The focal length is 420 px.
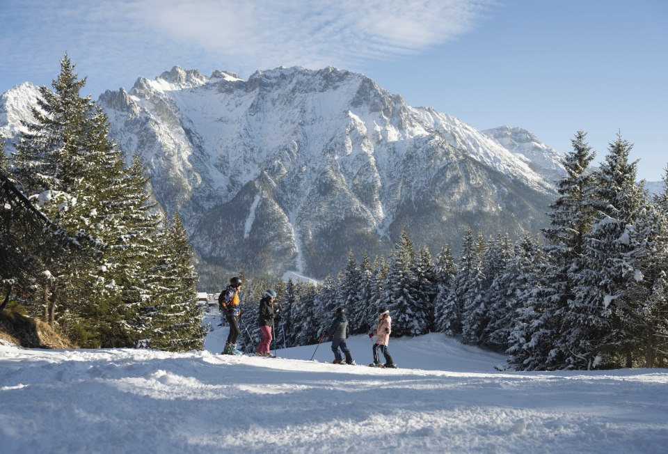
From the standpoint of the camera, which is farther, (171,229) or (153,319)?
(171,229)

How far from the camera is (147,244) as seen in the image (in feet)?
60.7

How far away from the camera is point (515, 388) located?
6703mm

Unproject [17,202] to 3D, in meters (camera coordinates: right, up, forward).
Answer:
(-6.01, 0.46, 8.02)

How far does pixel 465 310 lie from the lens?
41594mm

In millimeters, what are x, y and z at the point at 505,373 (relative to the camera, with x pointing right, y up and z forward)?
(4585, -3915, 11281)

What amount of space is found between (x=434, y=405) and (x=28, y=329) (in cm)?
1399

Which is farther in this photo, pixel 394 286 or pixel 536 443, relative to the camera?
pixel 394 286

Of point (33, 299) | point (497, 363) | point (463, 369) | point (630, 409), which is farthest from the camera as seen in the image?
point (497, 363)

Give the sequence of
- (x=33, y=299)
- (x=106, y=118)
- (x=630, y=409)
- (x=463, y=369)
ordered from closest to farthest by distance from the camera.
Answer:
(x=630, y=409)
(x=33, y=299)
(x=106, y=118)
(x=463, y=369)

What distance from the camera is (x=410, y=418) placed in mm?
4926

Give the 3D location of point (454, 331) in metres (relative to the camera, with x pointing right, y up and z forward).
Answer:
(12.63, -10.88, 44.16)

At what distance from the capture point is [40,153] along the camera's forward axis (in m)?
16.0

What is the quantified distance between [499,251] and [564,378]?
122 feet

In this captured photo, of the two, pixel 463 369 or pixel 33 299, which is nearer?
pixel 33 299

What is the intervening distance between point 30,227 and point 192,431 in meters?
6.21

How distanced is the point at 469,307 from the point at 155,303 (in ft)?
101

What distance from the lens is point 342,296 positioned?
177 ft

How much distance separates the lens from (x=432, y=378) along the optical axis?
831cm

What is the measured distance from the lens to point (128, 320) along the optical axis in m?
18.0

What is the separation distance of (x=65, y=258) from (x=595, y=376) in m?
11.4

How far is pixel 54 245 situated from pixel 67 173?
8.63m

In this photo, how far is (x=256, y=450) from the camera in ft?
13.3
